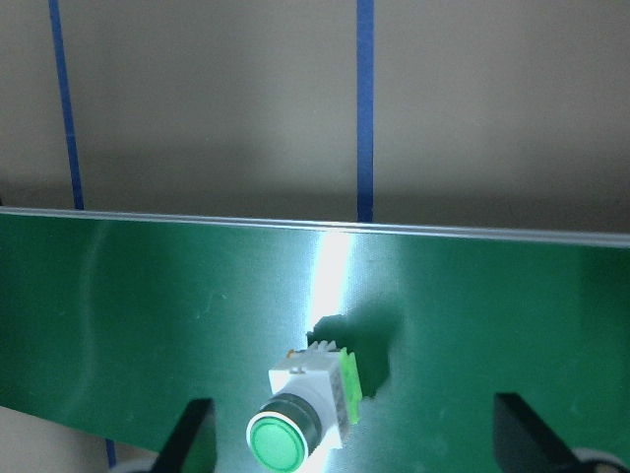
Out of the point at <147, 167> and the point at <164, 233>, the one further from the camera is the point at <147, 167>.
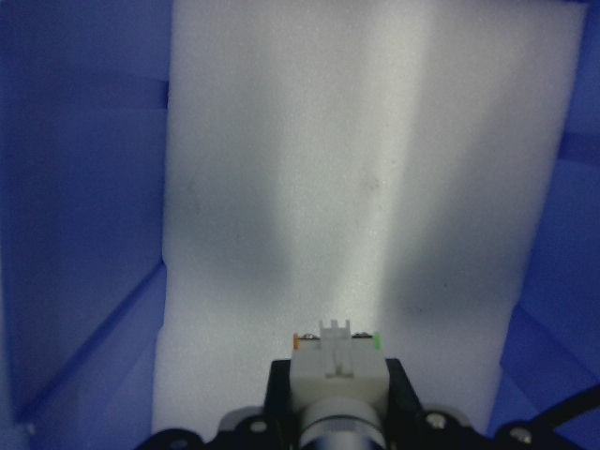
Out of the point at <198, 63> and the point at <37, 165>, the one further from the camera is the point at <198, 63>.
